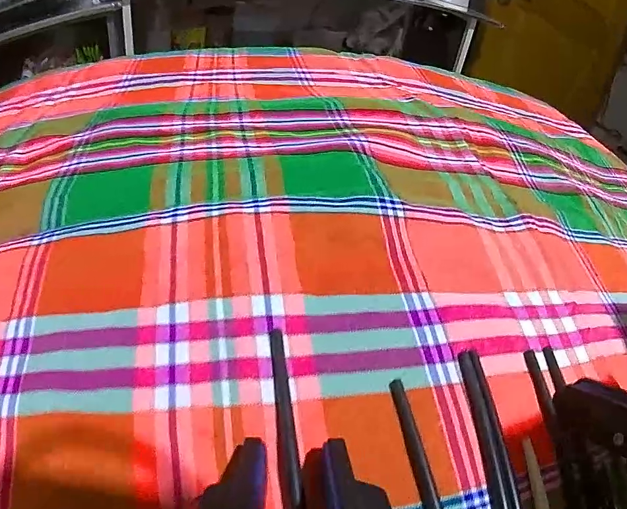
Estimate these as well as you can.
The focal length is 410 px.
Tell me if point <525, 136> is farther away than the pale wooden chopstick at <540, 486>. yes
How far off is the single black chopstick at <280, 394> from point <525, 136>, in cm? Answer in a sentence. The single black chopstick at <280, 394> lies at a distance from point <525, 136> of about 31.1 cm.
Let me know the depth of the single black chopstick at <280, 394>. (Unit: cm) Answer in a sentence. The single black chopstick at <280, 394> has a depth from the camera of 12.7 cm.
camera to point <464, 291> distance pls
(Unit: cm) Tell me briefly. Judging by eye, point <464, 291> is 17.5 cm from the camera.
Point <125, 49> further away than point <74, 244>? yes
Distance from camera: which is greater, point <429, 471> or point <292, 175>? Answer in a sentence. Looking at point <429, 471> and point <292, 175>, the one further back is point <292, 175>.
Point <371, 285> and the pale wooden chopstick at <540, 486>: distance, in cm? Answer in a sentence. The straight-line distance between point <371, 285> and the pale wooden chopstick at <540, 486> is 10.5 cm.
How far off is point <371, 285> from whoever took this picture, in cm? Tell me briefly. The camera is separated from point <371, 285> by 16.6 cm.
